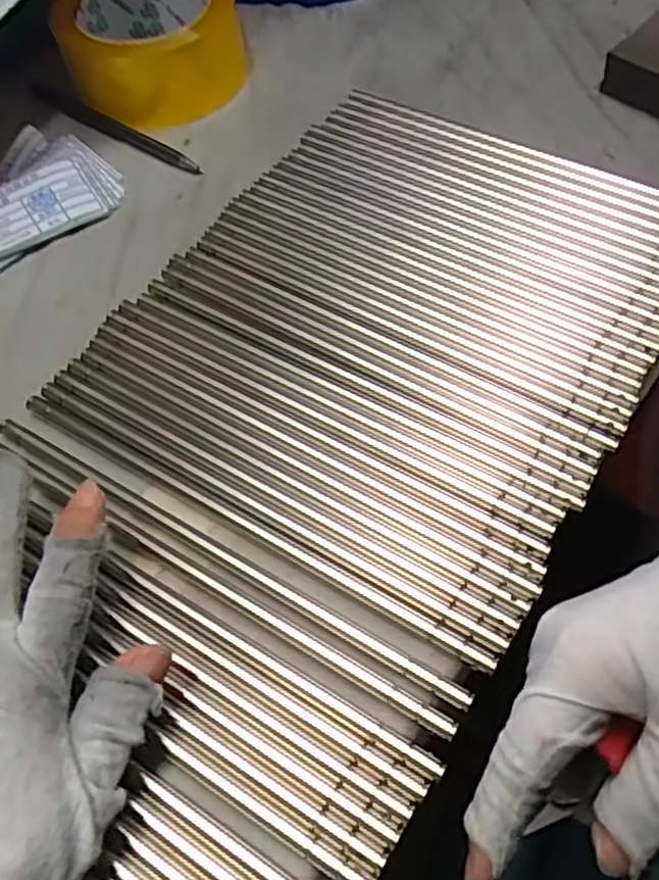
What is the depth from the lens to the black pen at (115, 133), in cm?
42.2
